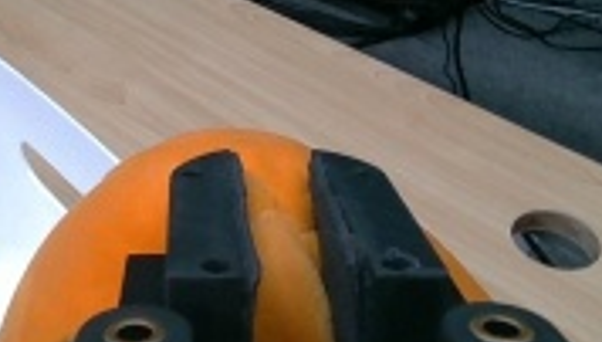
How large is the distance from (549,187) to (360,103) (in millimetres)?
145

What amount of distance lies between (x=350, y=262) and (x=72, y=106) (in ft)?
1.633

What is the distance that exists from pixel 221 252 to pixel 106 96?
49.8cm

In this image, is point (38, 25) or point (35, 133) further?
point (38, 25)

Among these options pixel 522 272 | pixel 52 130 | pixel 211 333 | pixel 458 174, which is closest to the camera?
pixel 211 333

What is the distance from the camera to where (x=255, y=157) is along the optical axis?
12.5 cm

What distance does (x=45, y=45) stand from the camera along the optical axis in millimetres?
607

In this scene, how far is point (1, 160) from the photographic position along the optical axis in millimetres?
343

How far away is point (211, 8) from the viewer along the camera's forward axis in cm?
66.5

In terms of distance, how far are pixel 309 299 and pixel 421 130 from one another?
0.454 m

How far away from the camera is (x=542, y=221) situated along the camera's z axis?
1.545 ft

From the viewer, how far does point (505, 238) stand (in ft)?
1.492

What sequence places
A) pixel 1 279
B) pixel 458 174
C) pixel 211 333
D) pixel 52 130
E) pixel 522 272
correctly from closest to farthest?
pixel 211 333 < pixel 52 130 < pixel 1 279 < pixel 522 272 < pixel 458 174

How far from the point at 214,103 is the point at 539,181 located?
0.231 meters

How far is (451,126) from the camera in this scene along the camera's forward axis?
0.539 meters

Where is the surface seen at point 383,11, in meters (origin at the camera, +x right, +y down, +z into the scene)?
(0.201, -0.398, 1.871)

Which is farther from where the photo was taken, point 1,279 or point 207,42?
point 207,42

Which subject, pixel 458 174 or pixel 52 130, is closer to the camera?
pixel 52 130

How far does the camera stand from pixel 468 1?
1949 millimetres

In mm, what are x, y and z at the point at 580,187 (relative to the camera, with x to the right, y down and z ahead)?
(175, 11, 493)

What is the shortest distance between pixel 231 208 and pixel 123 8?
0.613m

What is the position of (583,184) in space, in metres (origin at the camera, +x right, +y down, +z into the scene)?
(0.178, 0.008, 0.495)

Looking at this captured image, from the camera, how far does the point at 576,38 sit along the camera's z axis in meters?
1.904
